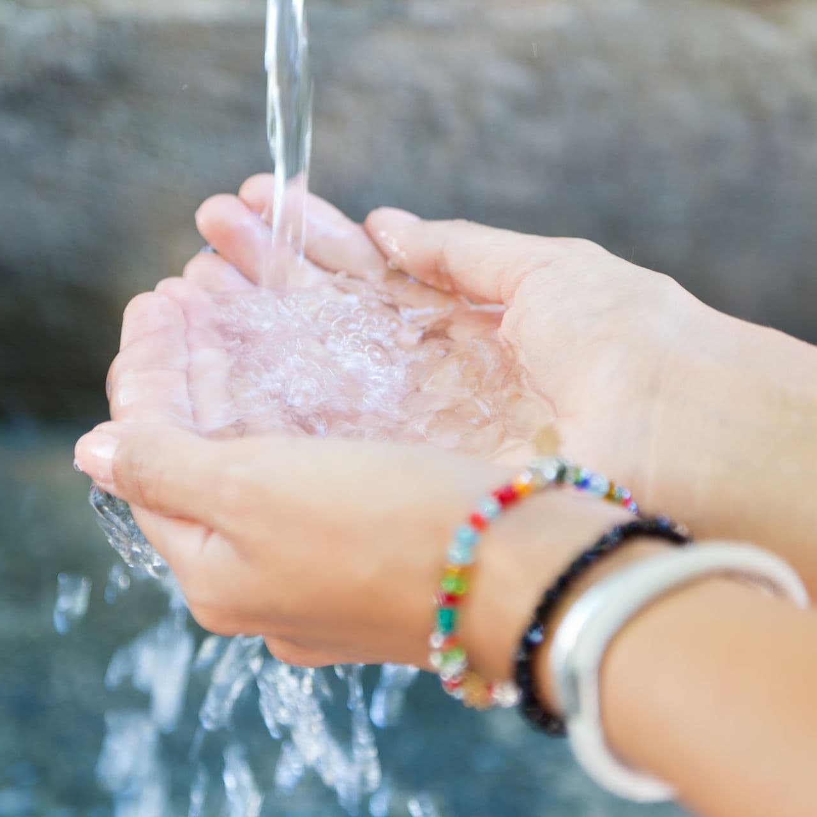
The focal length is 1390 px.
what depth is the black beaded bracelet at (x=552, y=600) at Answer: 34.5 centimetres
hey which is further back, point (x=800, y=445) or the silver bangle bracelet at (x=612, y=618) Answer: point (x=800, y=445)
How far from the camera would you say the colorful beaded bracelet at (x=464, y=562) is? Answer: 36.3 centimetres
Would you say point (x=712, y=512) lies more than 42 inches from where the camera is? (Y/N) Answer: N
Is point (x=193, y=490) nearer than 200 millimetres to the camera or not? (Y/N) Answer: N
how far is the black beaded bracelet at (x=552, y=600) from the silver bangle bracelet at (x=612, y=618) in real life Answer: 1.8 centimetres
